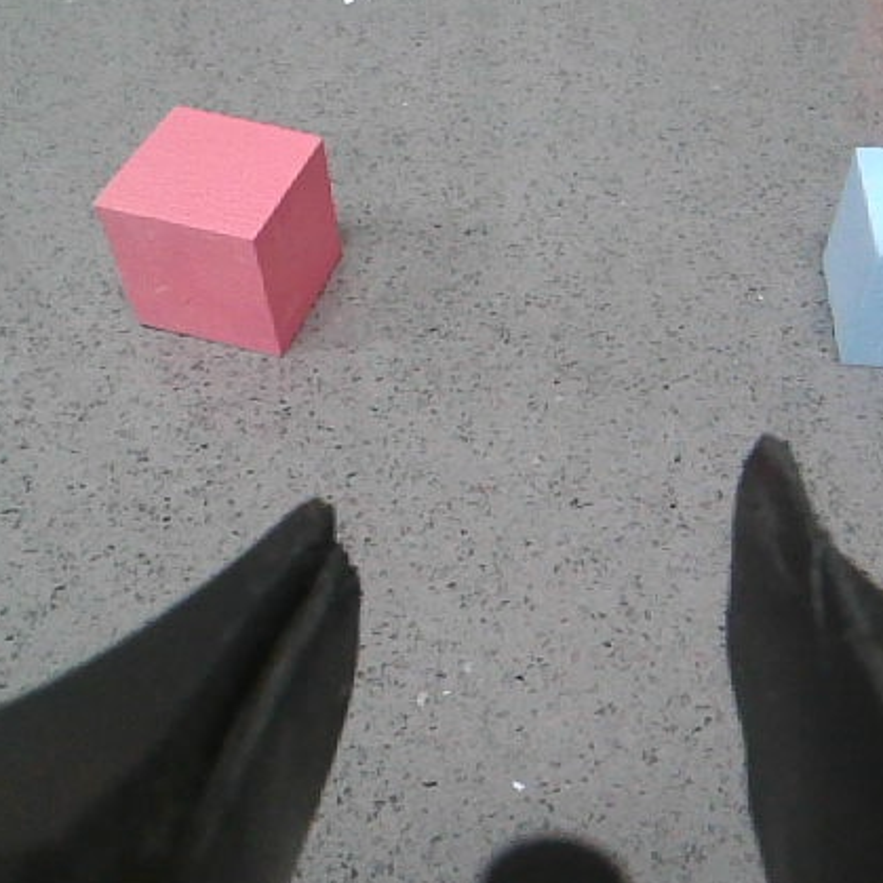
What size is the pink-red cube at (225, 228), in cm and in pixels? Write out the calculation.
True size: about 9.6 cm
Endpoints: (98, 200), (341, 255)
Apparent size = sqrt((341 - 98)^2 + (255 - 200)^2) = 249 px
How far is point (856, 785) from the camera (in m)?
0.084
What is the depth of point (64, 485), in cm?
35.3
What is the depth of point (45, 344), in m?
0.396
